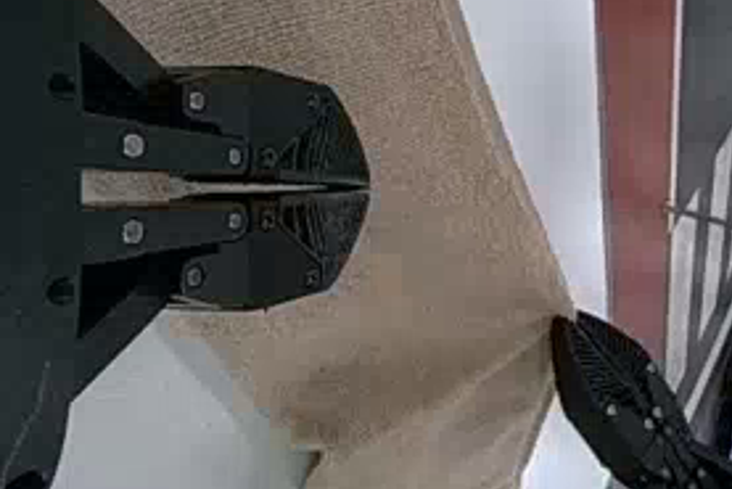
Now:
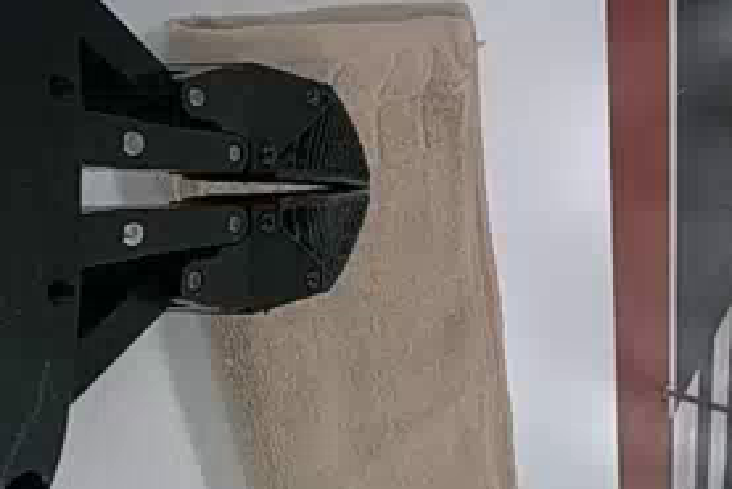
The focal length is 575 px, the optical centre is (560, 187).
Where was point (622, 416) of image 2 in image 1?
[622, 228]
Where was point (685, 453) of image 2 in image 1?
[682, 269]
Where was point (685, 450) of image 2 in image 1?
[682, 266]
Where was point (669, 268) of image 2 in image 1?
[673, 83]
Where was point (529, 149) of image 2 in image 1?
out of view
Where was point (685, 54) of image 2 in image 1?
out of view
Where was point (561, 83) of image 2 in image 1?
out of view
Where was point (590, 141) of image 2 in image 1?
out of view
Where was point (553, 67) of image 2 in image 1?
out of view
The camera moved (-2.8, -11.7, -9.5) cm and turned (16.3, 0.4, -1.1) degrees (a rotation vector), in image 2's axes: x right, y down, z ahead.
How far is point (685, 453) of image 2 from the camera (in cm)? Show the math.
In image 1: (682, 269)
Lens distortion: small
Corrected for the turn = (682, 269) rotated by (-16.3, -0.4, 1.1) degrees = (685, 450)
Disparity in y = 450 − 453 = -3 px, too small to triangulate
Depth ≈ 422.1 cm
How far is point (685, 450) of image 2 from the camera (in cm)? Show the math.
In image 1: (682, 266)
Lens distortion: small
Corrected for the turn = (682, 266) rotated by (-16.3, -0.4, 1.1) degrees = (685, 447)
Disparity in y = 447 − 450 = -3 px, too small to triangulate
Depth ≈ 421.4 cm
